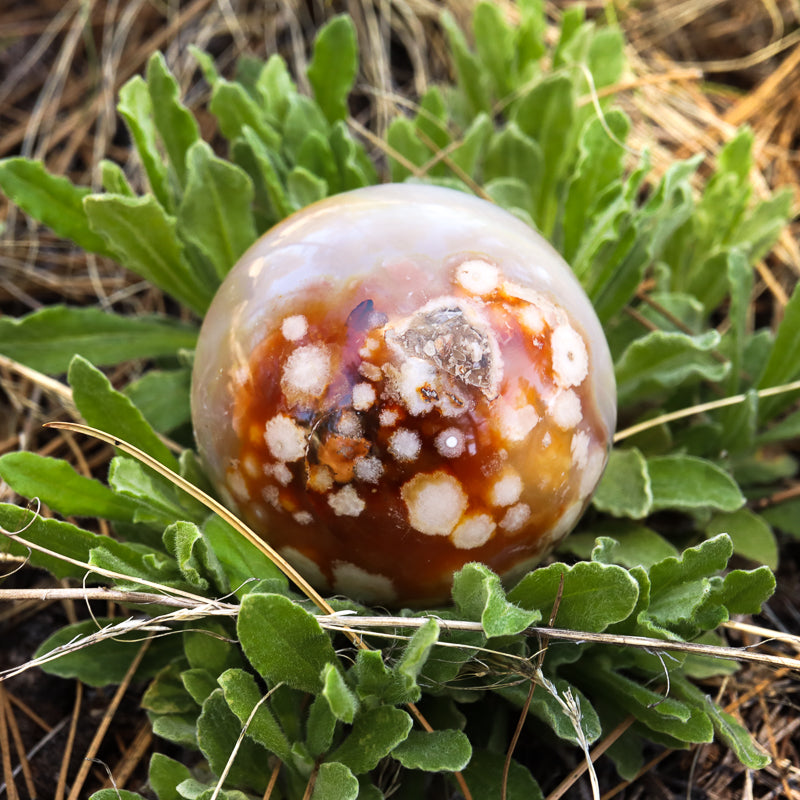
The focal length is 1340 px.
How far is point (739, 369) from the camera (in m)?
0.259
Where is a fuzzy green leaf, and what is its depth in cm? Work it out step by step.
Position in the image: (551, 137)
Edge pixels: (545, 235), (551, 75)
Apparent span = √((551 - 545)² + (235 - 75)²) = 160 px
Real span ≈ 3.4 cm
Distance from the camera = focal length × real span / apparent span = 1340 × 3.4 / 160 = 28.5 cm
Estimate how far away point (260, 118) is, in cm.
27.2
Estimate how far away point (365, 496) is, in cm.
20.1
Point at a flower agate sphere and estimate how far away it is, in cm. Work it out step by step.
Position in the image: (402, 391)
Edge pixels: (204, 322), (603, 463)
Apparent span = √((603 - 204)² + (463 - 322)²) = 423 px
Real span ≈ 6.4 cm
Distance from the camera = focal length × real span / apparent span = 1340 × 6.4 / 423 = 20.3 cm
